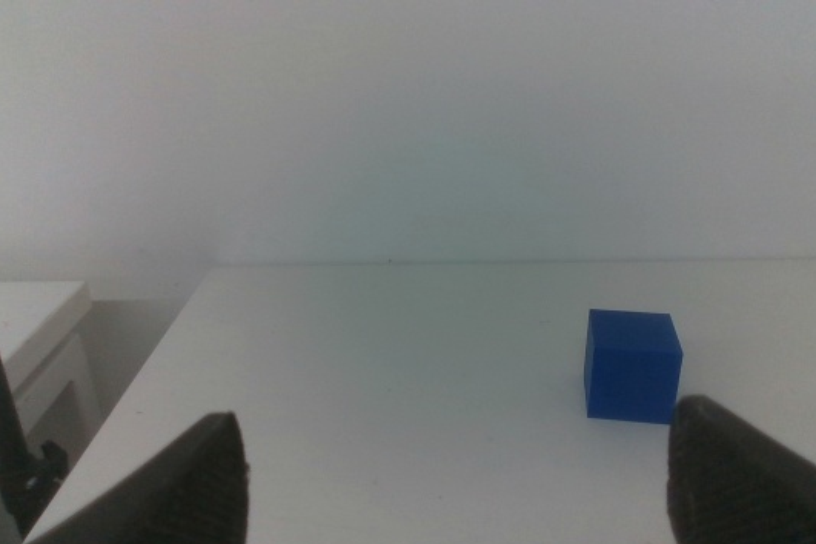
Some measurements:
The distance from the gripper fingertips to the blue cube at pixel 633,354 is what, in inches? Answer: Approximately 12.1 in.
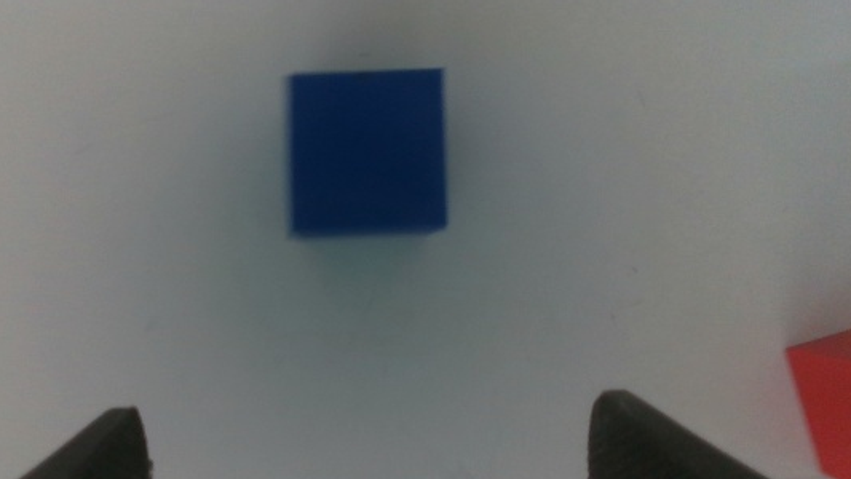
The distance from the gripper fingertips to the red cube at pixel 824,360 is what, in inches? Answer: Approximately 8.6 in.
